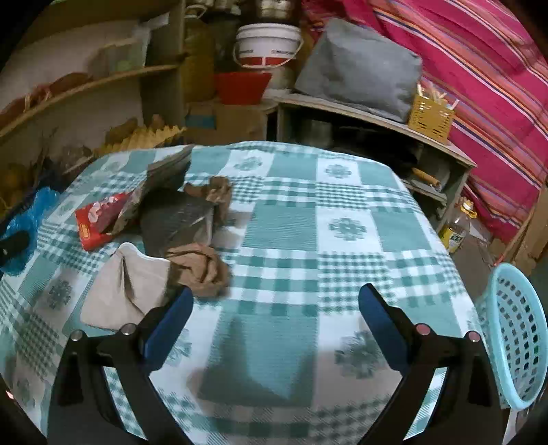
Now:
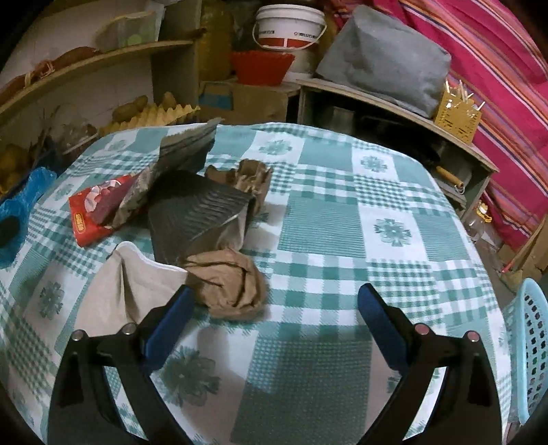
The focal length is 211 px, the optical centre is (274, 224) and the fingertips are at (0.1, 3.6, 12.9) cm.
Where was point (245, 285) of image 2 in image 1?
[208, 268]
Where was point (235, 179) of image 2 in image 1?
[207, 192]
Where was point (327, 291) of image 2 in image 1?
[279, 277]
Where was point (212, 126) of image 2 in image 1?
[188, 151]
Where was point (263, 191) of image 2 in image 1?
[226, 200]
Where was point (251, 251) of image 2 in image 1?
[219, 248]
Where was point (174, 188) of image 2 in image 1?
[159, 201]
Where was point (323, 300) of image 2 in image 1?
[276, 284]
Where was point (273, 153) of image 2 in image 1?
[245, 169]
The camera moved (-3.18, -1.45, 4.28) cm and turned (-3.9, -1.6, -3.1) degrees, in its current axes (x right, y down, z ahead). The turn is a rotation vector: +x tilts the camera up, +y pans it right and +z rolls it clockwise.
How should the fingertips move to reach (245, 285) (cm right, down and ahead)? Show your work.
Same point in image 1: (208, 268)
Lens distortion: small
Without the rotation = (208, 268) rotated by (3.9, 1.6, 3.1) degrees = (213, 250)
Shift in y = 250 - 285 = -35 px
Pixels from centre = 250 - 224 = 26 px
Depth = (focal length * move down - pixels from centre * move ahead) / shift = (211 * (-1.45) - 26 * 4.28) / (-35) = (-305.95 - 111.28) / (-35) = -417.23 / (-35) = 11.9 cm
Right of the camera = (x - centre x) * depth / focal length = (245 - 274) * 11.9 / 211 = -1.6 cm
Down from the camera = (y - centre y) * depth / focal length = (285 - 224) * 11.9 / 211 = 3.4 cm
Offset = (right, down, depth) - fingertips = (-1.6, 3.4, 11.9) - (0.1, 3.6, 12.9) = (-1.7, -0.2, -1.0) cm
If I closed now, would that point be between the fingertips? yes
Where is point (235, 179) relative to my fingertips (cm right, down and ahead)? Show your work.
Same point in image 1: (207, 192)
Lens distortion: too large to triangulate
Depth: about 18.0 cm
Right of the camera: about -3.5 cm
Down from the camera: about -4.0 cm
Offset = (right, down, depth) - fingertips = (-3.5, -4.0, 18.0) - (0.1, 3.6, 12.9) = (-3.6, -7.6, 5.1) cm
If I closed now, would that point be between the fingertips? no
